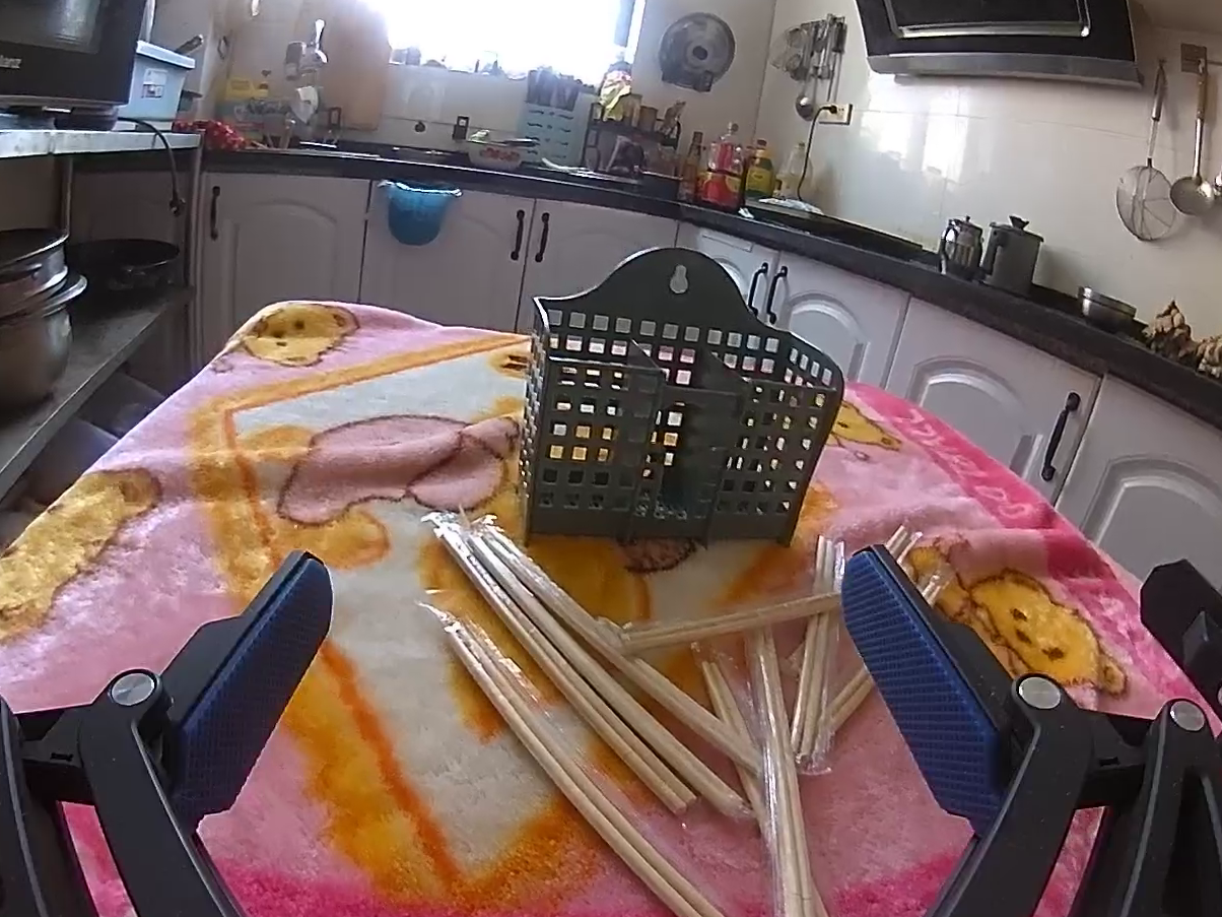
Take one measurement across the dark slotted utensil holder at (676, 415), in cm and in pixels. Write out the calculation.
Actual size ≈ 17.4 cm
Edges: (674, 537), (692, 250)
Size in pixels = sqrt((692 - 674)^2 + (537 - 250)^2) = 288 px
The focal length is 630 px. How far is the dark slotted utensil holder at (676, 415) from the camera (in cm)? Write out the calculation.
Depth = focal length * actual size / size in pixels = 630 * 17.4 / 288 = 38.1 cm
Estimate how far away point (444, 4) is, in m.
1.790
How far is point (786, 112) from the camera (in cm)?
200.9
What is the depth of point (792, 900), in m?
0.136
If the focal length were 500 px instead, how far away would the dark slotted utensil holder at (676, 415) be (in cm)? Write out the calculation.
Depth = focal length * actual size / size in pixels = 500 * 17.4 / 288 = 30.2 cm
